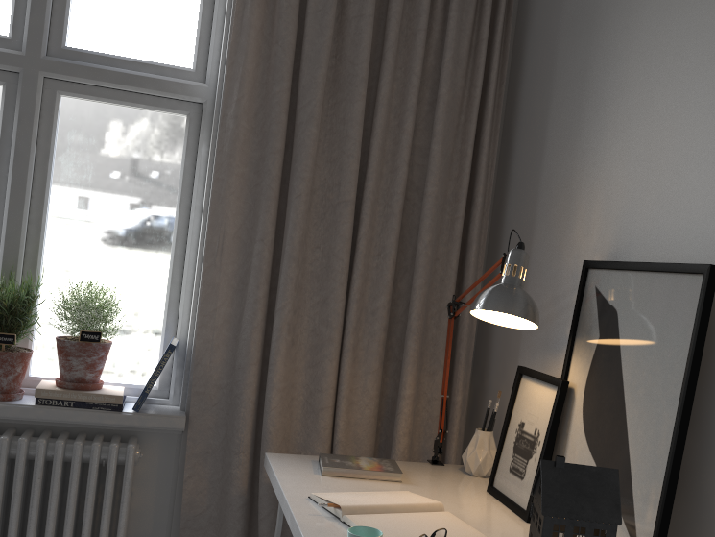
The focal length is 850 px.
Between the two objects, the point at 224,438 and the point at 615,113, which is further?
the point at 224,438

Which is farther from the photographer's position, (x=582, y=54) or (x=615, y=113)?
(x=582, y=54)

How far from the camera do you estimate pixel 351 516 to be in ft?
5.75

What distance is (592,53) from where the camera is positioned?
2.19 meters

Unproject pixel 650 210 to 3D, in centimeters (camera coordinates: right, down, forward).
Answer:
(63, -12, 182)

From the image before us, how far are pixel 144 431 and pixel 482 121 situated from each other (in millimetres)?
1385

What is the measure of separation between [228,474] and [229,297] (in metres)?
0.51

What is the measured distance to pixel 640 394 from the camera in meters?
1.65

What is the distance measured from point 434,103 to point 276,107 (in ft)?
1.63

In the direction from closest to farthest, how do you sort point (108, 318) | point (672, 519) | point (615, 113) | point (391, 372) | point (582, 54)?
point (672, 519) < point (615, 113) < point (582, 54) < point (108, 318) < point (391, 372)

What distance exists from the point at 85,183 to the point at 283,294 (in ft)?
2.31

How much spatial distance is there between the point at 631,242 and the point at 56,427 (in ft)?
5.52

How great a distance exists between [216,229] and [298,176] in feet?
0.93

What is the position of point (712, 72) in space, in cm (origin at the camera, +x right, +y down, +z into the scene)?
(70, -39, 166)

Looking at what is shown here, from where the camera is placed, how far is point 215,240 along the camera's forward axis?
248cm

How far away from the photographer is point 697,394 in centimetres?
157

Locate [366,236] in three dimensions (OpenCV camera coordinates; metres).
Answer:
(0.03, -0.09, 2.53)

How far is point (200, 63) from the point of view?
8.68 ft

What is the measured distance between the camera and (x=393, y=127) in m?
2.59

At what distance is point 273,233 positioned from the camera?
2.48m

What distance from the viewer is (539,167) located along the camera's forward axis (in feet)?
7.96

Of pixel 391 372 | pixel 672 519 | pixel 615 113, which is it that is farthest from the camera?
pixel 391 372
